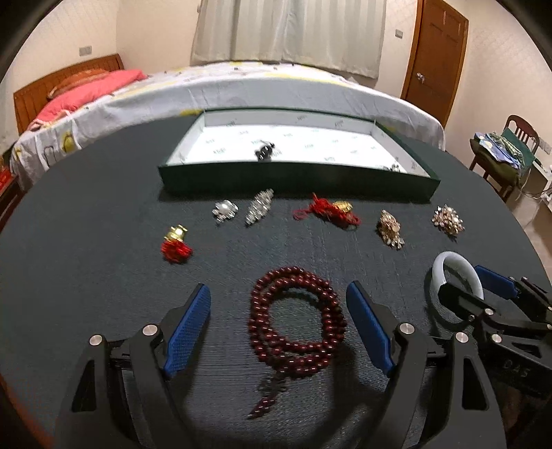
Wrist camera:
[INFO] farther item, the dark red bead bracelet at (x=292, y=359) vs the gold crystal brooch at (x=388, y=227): gold crystal brooch
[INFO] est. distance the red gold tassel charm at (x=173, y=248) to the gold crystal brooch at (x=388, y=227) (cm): 17.9
